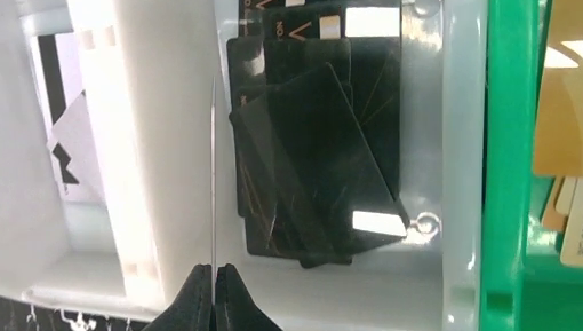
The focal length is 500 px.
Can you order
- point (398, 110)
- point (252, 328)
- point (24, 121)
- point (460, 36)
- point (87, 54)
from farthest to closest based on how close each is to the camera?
point (24, 121)
point (398, 110)
point (87, 54)
point (460, 36)
point (252, 328)

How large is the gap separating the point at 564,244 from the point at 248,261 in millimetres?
137

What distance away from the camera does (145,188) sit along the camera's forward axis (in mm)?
181

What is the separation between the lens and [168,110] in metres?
0.193

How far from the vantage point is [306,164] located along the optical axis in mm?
231

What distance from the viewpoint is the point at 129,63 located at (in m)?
0.171

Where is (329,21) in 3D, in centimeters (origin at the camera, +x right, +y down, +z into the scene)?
(1.5, -5.9, 21.7)

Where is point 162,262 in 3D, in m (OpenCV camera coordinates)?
(-0.051, 0.038, 0.188)

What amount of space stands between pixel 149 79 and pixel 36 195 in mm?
142

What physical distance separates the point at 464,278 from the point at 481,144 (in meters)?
0.041

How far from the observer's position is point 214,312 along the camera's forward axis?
3.91 inches

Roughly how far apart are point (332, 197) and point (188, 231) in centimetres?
6.8

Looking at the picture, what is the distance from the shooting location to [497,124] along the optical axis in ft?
0.469

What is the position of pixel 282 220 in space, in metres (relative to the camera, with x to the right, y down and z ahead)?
(-0.005, 0.027, 0.241)

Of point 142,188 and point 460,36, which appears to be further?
point 142,188

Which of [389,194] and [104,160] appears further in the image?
[389,194]

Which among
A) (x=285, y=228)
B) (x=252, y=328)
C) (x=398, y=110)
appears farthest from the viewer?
(x=285, y=228)

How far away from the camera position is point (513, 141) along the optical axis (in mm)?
142

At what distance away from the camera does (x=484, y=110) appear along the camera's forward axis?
5.61 inches

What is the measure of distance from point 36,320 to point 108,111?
0.780ft

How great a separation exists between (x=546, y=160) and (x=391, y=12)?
3.25 inches

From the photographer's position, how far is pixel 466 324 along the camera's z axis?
0.516ft
